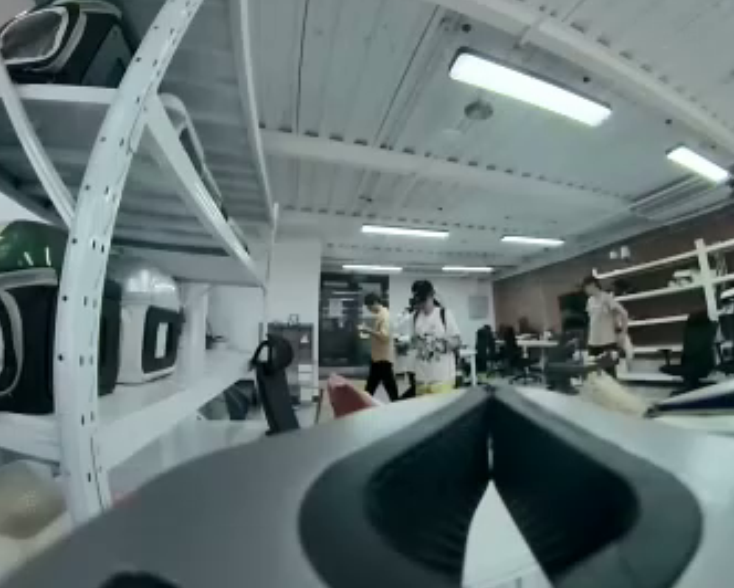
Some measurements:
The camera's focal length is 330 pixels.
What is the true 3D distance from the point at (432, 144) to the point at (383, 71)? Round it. 3 ft
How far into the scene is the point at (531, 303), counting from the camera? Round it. 20 ft
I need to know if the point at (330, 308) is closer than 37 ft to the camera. Yes
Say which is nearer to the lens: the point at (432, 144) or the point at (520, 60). The point at (520, 60)
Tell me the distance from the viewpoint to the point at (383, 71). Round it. 7 ft
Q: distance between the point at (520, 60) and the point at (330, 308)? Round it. 16 ft
